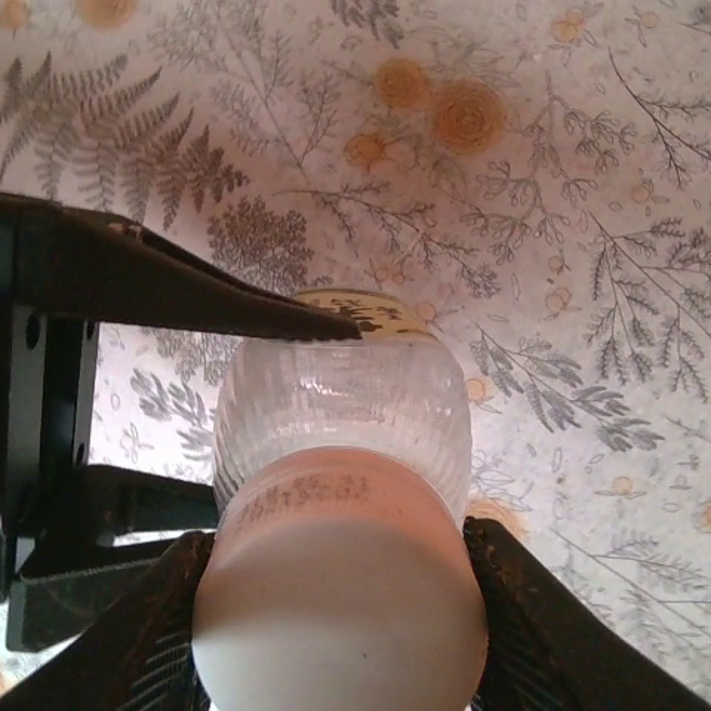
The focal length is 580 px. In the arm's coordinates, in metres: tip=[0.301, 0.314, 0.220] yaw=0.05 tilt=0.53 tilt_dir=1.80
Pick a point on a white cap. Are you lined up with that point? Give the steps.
White cap: at (338, 603)
Going straight down, the gripper lands at: (334, 554)
Gap right in the picture ~ 0.003 m
Gap up in the picture ~ 0.001 m
Picture right, in the arm's axes = (cos(yaw), sin(yaw)) = (cos(0.05), sin(0.05)) = (0.999, 0.050)
Picture up, in the arm's axes = (-sin(yaw), cos(yaw)) = (-0.050, 0.999)
Move = gap right * picture right + gap up * picture up = 0.003 * (0.999, 0.050) + 0.001 * (-0.050, 0.999) = (0.003, 0.001) m
Goal = tip + move = (0.301, 0.314) + (0.003, 0.001) = (0.304, 0.315) m
Distance to move = sqrt(0.003**2 + 0.001**2) = 0.003 m
Lined up (within 0.02 m)? 0.003 < 0.02, so yes
